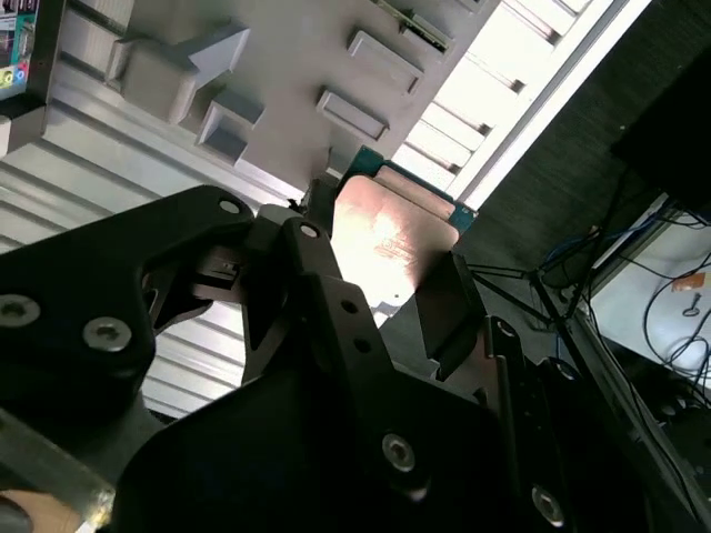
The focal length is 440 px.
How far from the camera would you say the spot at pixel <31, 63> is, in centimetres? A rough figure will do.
32 centimetres from the camera.

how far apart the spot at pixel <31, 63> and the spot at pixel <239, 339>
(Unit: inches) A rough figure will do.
Best guess: 12 inches.

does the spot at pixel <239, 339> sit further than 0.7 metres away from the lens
Nope.

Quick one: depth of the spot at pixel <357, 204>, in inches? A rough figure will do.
Close to 5 inches.

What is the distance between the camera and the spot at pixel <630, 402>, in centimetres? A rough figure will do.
106 centimetres from the camera.

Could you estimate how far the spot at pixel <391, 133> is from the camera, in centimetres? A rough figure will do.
Estimated at 35 centimetres.

